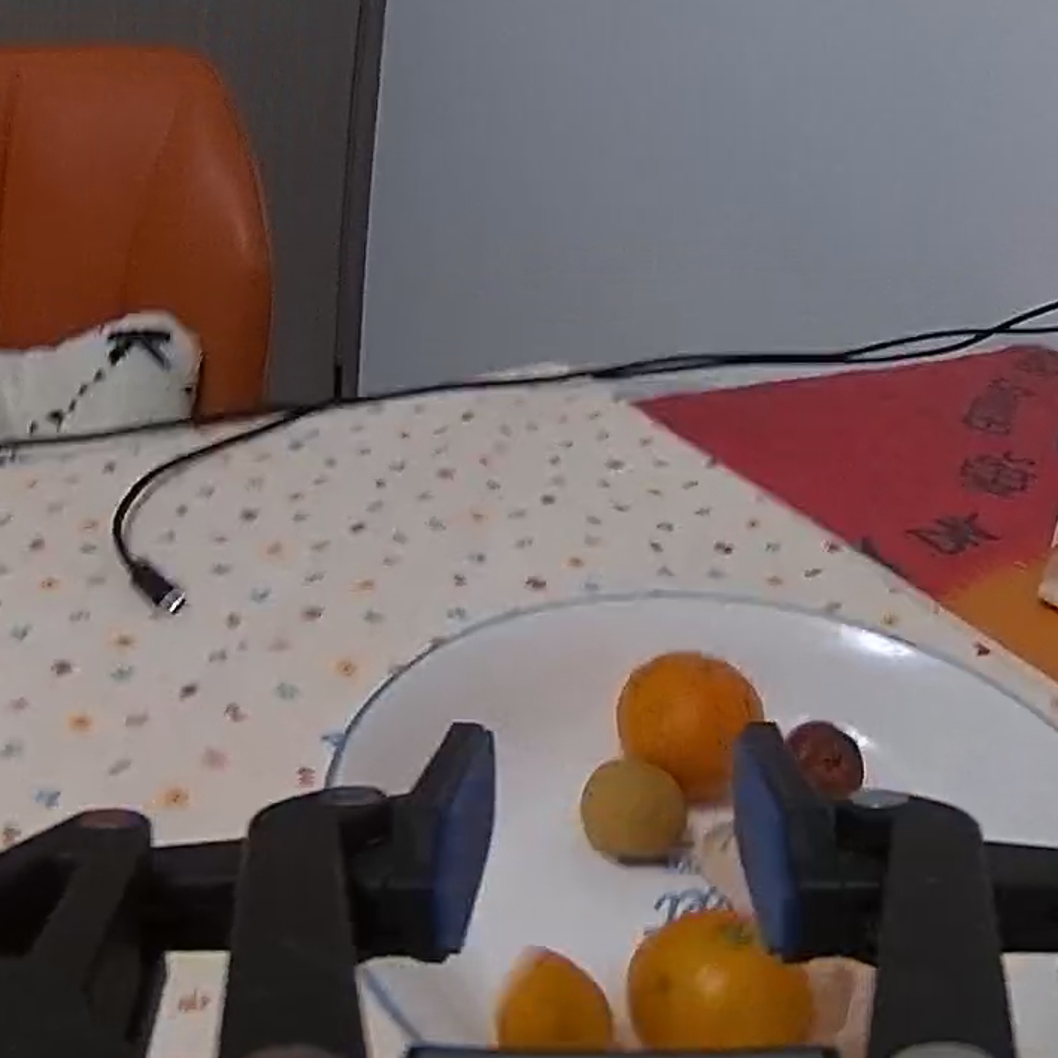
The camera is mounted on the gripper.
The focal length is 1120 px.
Question: I'm curious, is the green fruit seen at (630, 808) wider than 1 cm?
Answer: yes

Question: Which direction, right or left, gets the green fruit seen at (630, 808) over to the plate seen at (945, 685)?
Answer: right

Question: Toward which side of the frame must the orange seen at (687, 724) be moved to get to the plate seen at (945, 685)? Say left or right.
Answer: right

